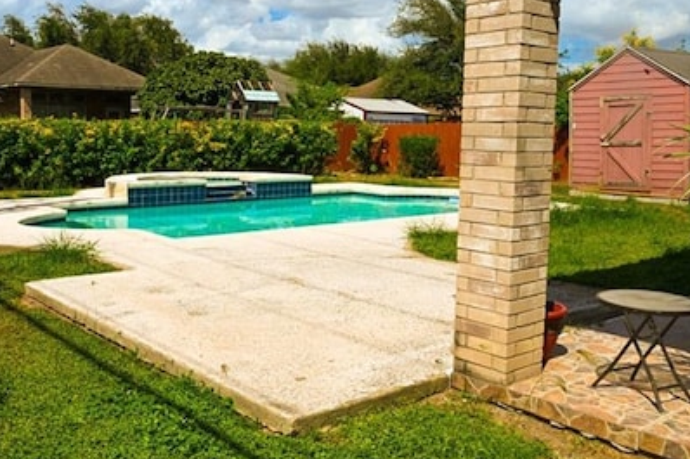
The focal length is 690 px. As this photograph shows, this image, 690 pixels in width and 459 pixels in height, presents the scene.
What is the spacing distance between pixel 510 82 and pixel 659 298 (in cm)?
144

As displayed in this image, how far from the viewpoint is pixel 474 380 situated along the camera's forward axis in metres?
4.19

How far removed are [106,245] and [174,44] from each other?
41.7 m

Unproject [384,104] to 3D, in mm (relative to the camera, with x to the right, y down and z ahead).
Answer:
(2136, -7057, 39220)

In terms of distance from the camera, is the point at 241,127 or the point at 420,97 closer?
the point at 241,127

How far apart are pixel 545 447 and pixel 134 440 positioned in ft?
6.66

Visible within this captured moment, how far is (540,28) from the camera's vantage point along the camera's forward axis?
12.6 ft

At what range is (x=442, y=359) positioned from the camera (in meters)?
4.60

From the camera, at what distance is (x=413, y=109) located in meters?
39.5

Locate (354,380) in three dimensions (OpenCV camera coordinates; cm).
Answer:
(5, 89, 416)

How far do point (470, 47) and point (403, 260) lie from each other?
4.52 m

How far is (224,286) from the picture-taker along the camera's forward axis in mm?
6454

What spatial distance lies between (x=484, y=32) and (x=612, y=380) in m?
2.14

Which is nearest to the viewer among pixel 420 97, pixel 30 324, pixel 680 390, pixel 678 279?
pixel 680 390

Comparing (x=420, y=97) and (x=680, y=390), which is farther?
(x=420, y=97)

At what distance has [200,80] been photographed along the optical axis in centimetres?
2769

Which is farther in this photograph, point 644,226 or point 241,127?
point 241,127

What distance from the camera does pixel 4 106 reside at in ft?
88.8

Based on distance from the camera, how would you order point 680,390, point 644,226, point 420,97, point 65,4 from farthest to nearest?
1. point 65,4
2. point 420,97
3. point 644,226
4. point 680,390

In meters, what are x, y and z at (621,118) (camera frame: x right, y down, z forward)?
(6.38, -2.61, 16.86)

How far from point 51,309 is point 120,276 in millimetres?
1013

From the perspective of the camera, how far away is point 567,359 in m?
4.61

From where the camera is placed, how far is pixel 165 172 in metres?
16.7
